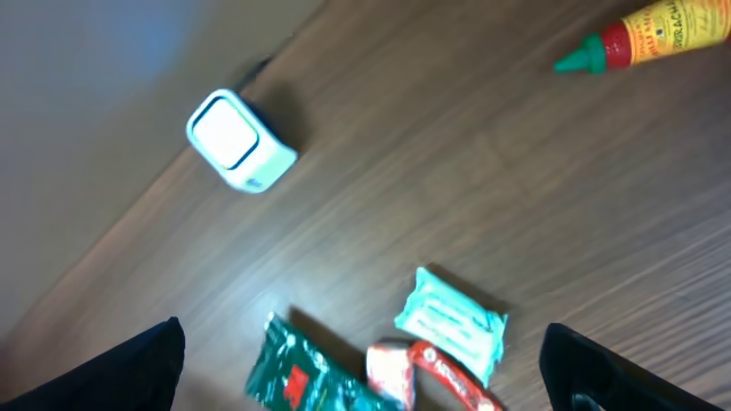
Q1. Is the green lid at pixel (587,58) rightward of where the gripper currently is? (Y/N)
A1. Y

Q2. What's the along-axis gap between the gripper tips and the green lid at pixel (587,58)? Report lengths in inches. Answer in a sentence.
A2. The approach depth from the fingertips to the green lid at pixel (587,58) is about 13.5 in.

